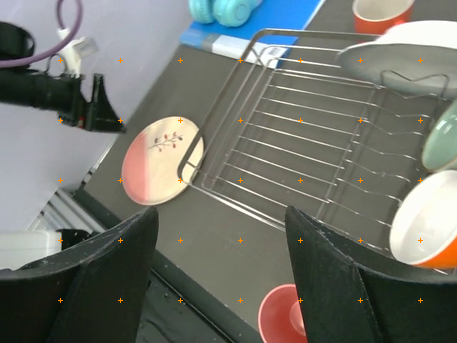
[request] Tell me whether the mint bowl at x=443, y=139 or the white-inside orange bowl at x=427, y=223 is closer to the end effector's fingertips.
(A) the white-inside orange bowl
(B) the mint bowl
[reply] (A) the white-inside orange bowl
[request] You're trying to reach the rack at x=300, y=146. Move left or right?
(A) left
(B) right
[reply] (B) right
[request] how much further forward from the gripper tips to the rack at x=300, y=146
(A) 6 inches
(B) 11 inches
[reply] (B) 11 inches
